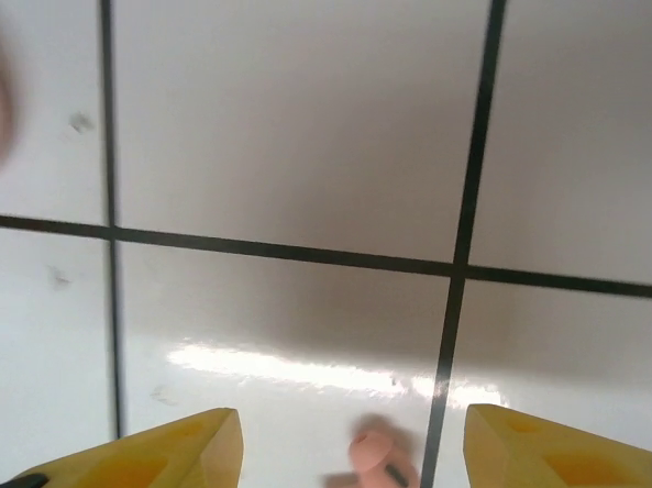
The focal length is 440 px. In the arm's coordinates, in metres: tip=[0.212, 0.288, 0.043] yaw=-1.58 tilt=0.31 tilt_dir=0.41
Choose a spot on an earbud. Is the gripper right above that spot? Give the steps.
Earbud: at (388, 477)
Where the gripper would land: (366, 366)
Gap right in the image ~ 0.006 m
Gap up in the image ~ -0.031 m
Image right, in the arm's axes = (cos(yaw), sin(yaw)) = (cos(-1.58), sin(-1.58)) = (-0.009, -1.000)
Image up, in the arm's axes = (-sin(yaw), cos(yaw)) = (1.000, -0.009)
Move = gap right * image right + gap up * image up = 0.006 * (-0.009, -1.000) + (-0.031) * (1.000, -0.009) = (-0.031, -0.006) m
Target = tip + move = (0.212, 0.288) + (-0.031, -0.006) = (0.181, 0.282) m
Length of the move = sqrt((-0.031)**2 + (-0.006)**2) = 0.032 m
Lined up (within 0.02 m)? 0.032 >= 0.02, so no
